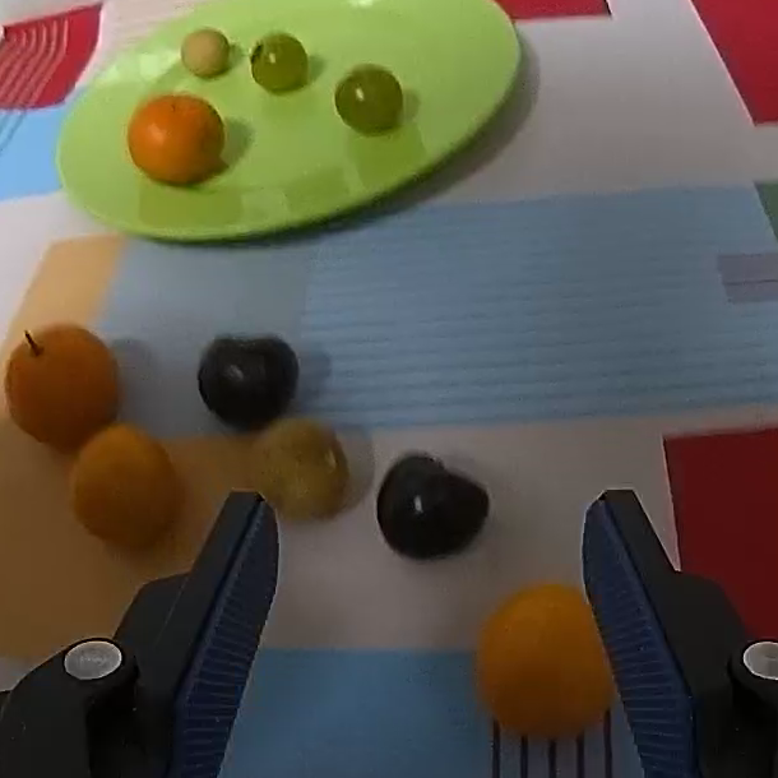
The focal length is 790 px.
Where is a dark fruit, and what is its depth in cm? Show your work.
Pixel: (244, 374)
Endpoints: (248, 338), (248, 430)
Size in pixels = 430 - 338 = 92 px
Real size ~ 2.7 cm
Distance from the camera = focal length * real size / size in pixels = 790 * 2.7 / 92 = 23.2 cm
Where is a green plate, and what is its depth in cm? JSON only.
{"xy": [301, 166], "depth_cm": 31.9}
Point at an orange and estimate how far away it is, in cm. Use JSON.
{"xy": [542, 672], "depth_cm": 15.2}
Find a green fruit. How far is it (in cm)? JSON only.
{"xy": [371, 97], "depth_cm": 31.3}
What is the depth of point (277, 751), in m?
0.168
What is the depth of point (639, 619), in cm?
8.7
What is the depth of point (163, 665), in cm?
7.6
